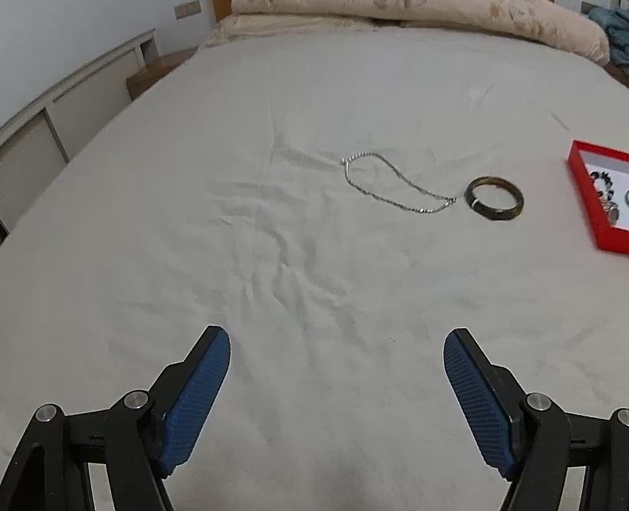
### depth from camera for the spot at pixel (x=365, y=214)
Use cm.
Around 37.3 centimetres.

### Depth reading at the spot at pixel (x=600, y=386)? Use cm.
About 19.6 centimetres.

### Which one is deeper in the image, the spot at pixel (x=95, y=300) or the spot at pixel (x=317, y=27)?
The spot at pixel (x=317, y=27) is deeper.

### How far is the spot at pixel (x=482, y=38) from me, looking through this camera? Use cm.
Close to 94.2 centimetres.

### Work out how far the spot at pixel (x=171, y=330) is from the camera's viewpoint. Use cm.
Depth: 30.1 centimetres.

